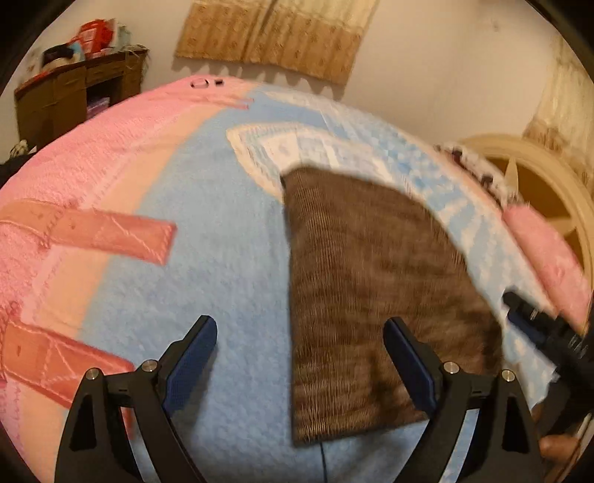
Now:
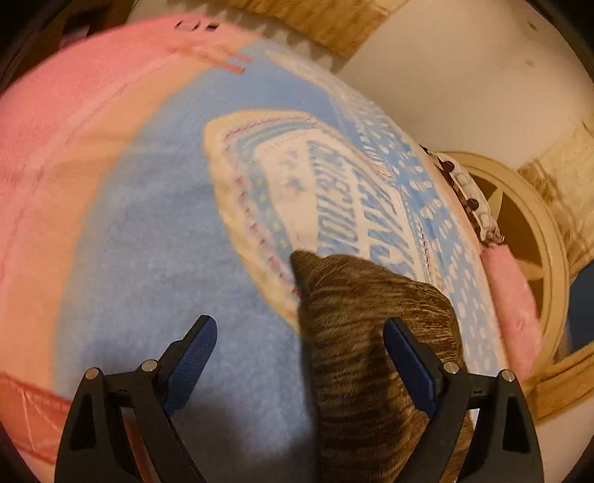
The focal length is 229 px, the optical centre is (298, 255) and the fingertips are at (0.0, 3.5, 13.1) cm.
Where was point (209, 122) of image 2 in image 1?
[229, 130]
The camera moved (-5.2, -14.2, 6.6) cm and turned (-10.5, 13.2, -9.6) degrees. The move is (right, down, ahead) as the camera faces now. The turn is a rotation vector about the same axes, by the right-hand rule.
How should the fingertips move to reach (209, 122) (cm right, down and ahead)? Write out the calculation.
Same point in image 1: (229, 130)
Lens distortion: too large to triangulate
Depth ≈ 17.0 cm
Right of the camera ≈ -8.1 cm
Down from the camera ≈ -12.1 cm
From the fingertips = (right, down, depth) − fingertips = (-8.1, -12.1, 17.0) − (0.0, 3.5, 13.1) = (-8.1, -15.6, 3.9) cm
Is that point where the fingertips would close? no
